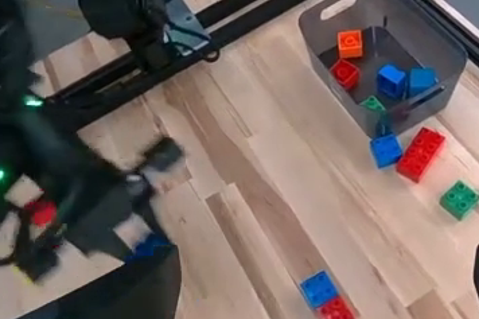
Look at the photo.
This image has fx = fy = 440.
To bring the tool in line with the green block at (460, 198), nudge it right.
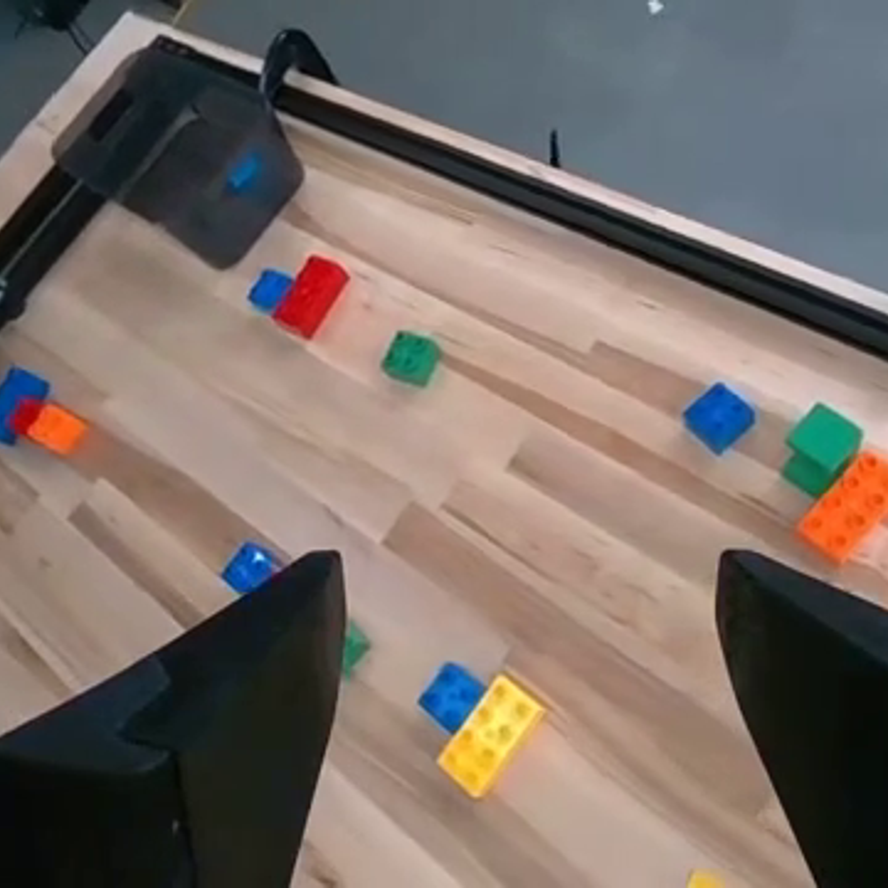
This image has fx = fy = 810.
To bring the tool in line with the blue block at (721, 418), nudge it right.
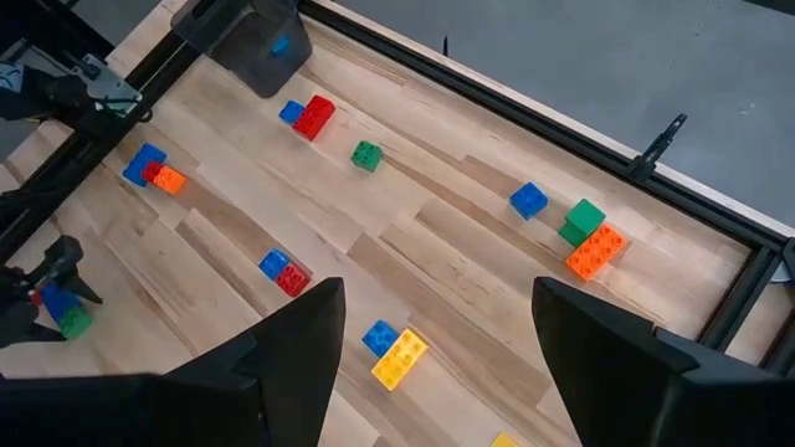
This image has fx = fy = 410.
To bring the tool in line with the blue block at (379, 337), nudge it left.
